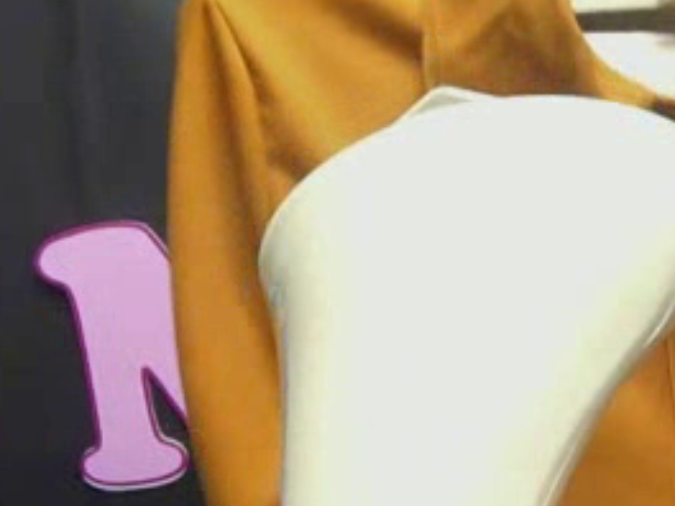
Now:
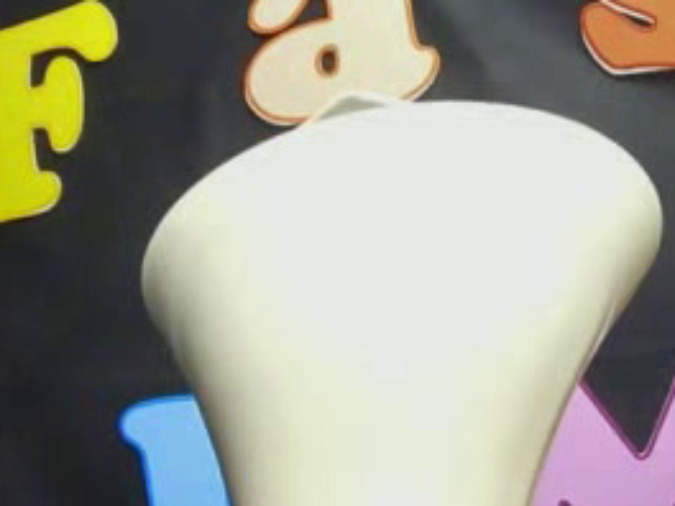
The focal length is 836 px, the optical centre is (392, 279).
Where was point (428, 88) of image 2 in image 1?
out of view
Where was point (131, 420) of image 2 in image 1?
out of view
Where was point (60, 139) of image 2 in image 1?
out of view
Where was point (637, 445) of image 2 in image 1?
hidden
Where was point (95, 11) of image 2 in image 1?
out of view
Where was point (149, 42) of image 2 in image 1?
out of view
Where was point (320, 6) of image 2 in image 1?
out of view
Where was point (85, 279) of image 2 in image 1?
out of view
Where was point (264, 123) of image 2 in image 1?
out of view
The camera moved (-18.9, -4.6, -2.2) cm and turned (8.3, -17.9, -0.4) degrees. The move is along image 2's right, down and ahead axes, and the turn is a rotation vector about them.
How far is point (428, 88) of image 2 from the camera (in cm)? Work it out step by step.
In image 1: out of view, so can't triangulate
Depth by eye ≈ 94.3 cm
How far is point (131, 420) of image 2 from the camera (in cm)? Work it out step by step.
In image 1: out of view, so can't triangulate
Depth by eye ≈ 97.5 cm
